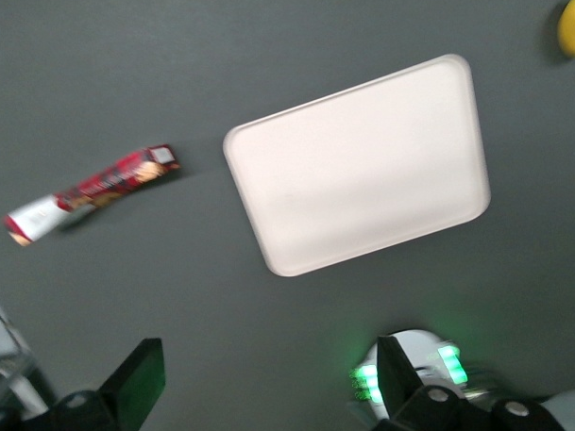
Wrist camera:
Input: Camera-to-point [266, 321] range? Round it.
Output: 63cm
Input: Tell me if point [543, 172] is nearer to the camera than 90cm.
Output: yep
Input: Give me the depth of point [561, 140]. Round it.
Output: 54cm
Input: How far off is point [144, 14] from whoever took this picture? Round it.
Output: 47cm
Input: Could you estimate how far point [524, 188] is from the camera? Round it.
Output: 57cm
